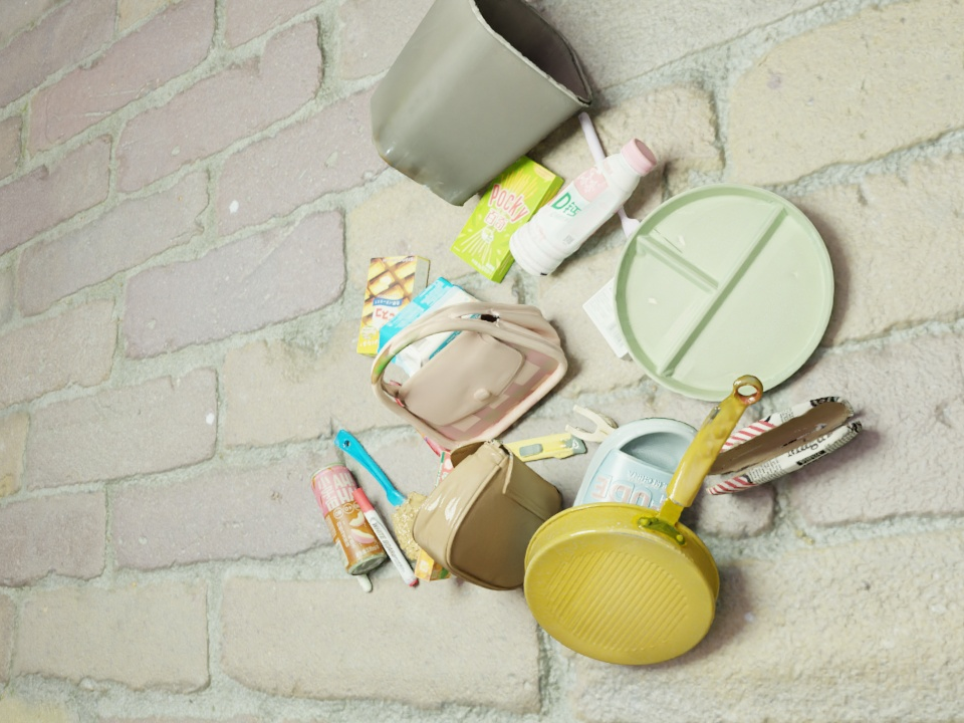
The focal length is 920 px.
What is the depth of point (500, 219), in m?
1.178
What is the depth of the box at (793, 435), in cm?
91.6
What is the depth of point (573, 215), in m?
1.050
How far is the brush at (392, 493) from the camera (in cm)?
122.3
